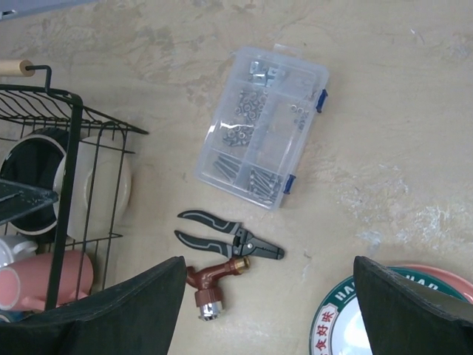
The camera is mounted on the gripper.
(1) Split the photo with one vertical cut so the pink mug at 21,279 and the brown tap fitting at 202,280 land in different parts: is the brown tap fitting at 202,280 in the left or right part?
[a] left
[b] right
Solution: [b] right
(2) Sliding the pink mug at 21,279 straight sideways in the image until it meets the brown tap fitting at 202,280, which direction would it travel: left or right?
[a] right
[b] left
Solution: [a] right
